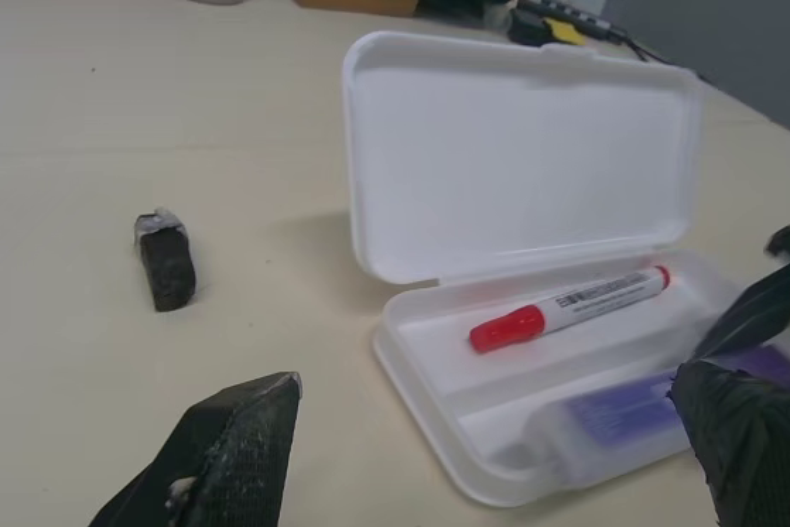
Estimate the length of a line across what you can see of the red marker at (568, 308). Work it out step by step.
True size ~ 1.6 cm
Endpoints: (563, 291), (574, 324)
Size in pixels = sqrt((574 - 563)**2 + (324 - 291)**2) = 35 px
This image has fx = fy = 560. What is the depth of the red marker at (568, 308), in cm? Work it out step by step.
Distance = focal length * true size / size in pixels = 560 * 1.6 / 35 = 25.6 cm
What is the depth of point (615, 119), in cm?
25.9
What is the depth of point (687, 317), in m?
0.28
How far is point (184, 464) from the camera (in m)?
0.07
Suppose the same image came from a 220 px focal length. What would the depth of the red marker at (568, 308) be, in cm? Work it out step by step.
Distance = focal length * true size / size in pixels = 220 * 1.6 / 35 = 10.1 cm
